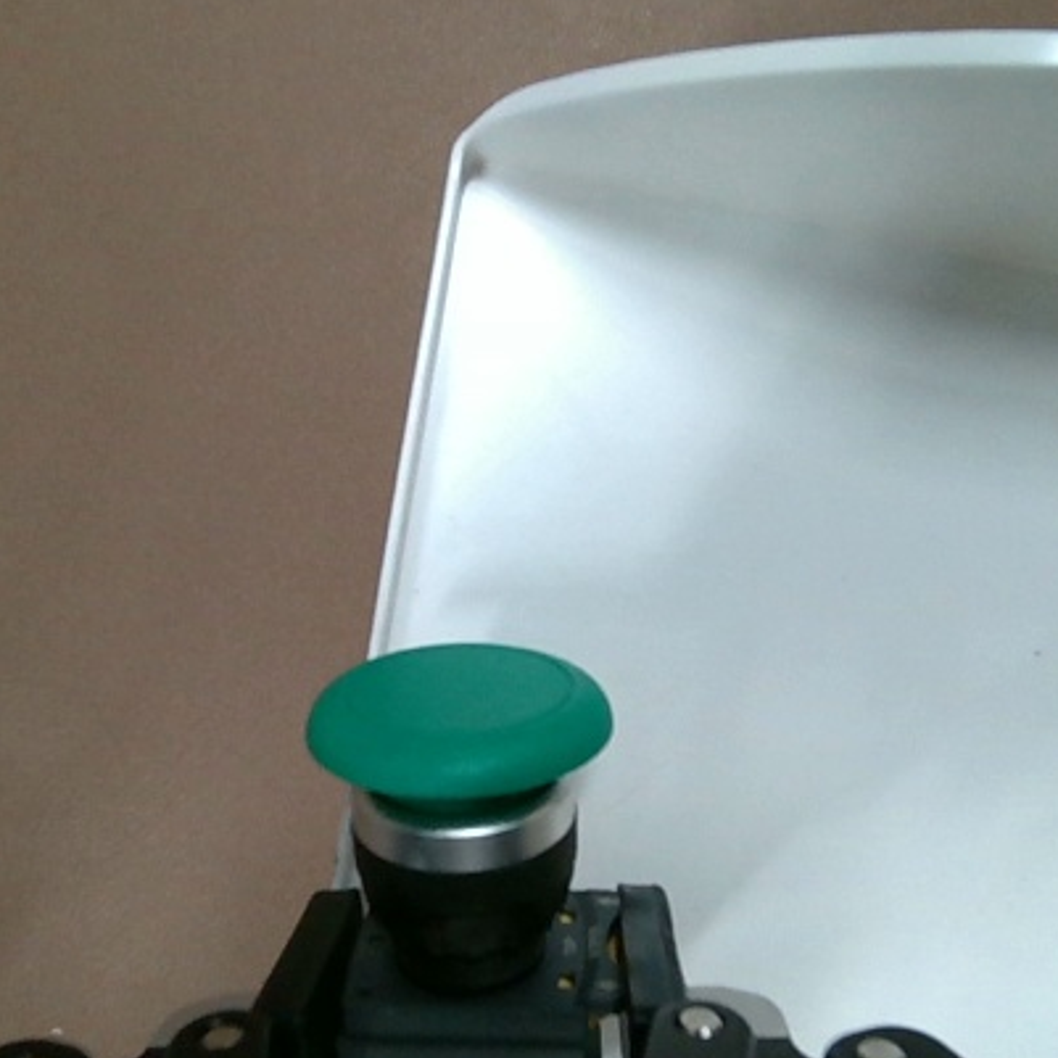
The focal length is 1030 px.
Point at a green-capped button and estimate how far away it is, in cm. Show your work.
Location: (444, 721)
Opposite edges: (310, 722), (610, 722)
Apparent size = 610 - 310 = 300 px
Real size: about 3.7 cm
Depth = focal length * real size / apparent size = 1030 * 3.7 / 300 = 12.7 cm
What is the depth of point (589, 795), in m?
0.195
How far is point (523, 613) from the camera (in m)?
0.190
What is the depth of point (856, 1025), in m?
0.196
